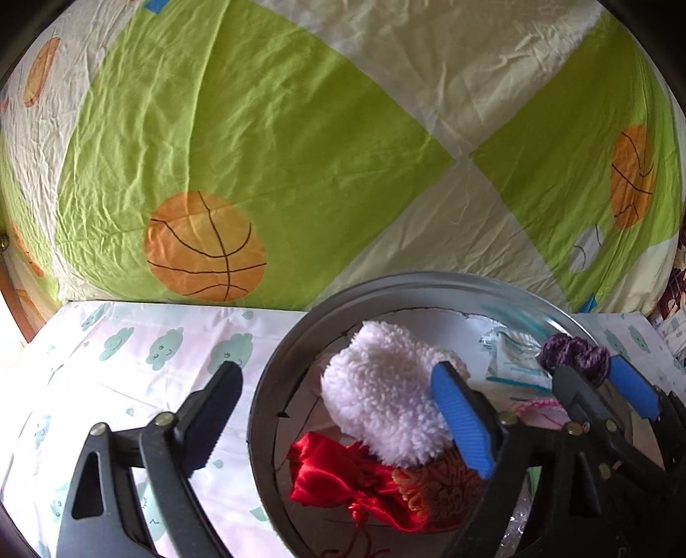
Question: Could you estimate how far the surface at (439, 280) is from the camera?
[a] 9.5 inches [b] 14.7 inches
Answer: a

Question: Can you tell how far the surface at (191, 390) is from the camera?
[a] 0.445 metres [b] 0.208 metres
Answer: b

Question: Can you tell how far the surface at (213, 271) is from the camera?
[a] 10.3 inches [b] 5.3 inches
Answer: a

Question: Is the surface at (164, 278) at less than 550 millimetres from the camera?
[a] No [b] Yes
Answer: b

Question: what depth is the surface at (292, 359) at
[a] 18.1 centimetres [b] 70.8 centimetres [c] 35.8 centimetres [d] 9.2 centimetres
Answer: a

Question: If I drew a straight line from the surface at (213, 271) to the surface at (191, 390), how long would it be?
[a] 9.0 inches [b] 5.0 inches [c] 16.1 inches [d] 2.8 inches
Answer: b

